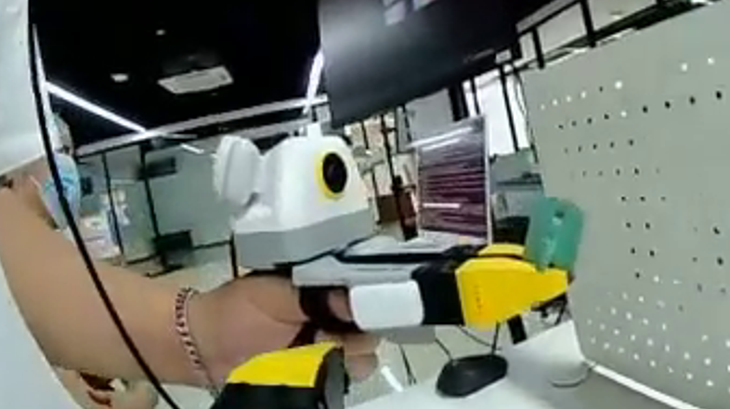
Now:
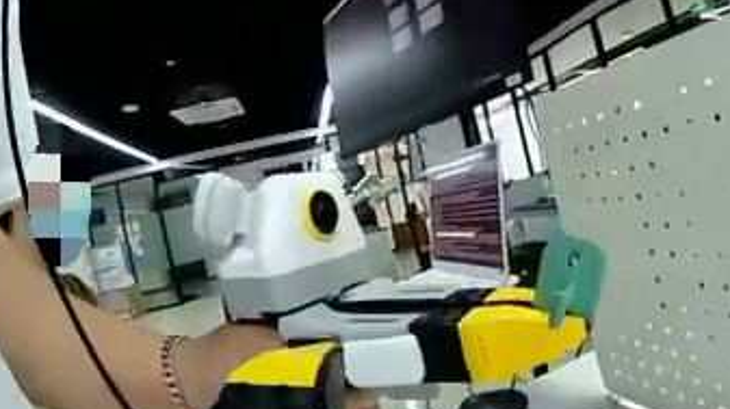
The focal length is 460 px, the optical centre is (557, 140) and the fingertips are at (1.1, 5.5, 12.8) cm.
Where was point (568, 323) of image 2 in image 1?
[551, 273]
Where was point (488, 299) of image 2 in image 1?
[481, 253]
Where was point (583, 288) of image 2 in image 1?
[565, 244]
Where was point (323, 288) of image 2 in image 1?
[332, 242]
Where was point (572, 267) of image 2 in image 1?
[556, 225]
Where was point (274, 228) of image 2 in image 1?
[289, 186]
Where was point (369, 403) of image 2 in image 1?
[368, 350]
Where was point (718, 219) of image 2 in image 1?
[697, 196]
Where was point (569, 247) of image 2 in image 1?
[553, 207]
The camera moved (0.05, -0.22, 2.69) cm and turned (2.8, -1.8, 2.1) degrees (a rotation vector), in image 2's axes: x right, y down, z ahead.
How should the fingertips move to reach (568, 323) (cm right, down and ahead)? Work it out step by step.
Same point in image 1: (551, 273)
Lens distortion: too large to triangulate
Depth ≈ 16.5 cm
Right of the camera ≈ 0.4 cm
Down from the camera ≈ 7.0 cm
Offset = (right, down, depth) - fingertips = (0.4, 7.0, 16.5) - (1.1, 5.5, 12.8) = (-0.7, 1.5, 3.7) cm
Between the fingers? no
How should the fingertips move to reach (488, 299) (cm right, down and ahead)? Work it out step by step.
Same point in image 1: (481, 253)
Lens distortion: too large to triangulate
Depth ≈ 19.1 cm
Right of the camera ≈ -3.0 cm
Down from the camera ≈ 7.0 cm
Offset = (right, down, depth) - fingertips = (-3.0, 7.0, 19.1) - (1.1, 5.5, 12.8) = (-4.1, 1.5, 6.3) cm
Between the fingers? no
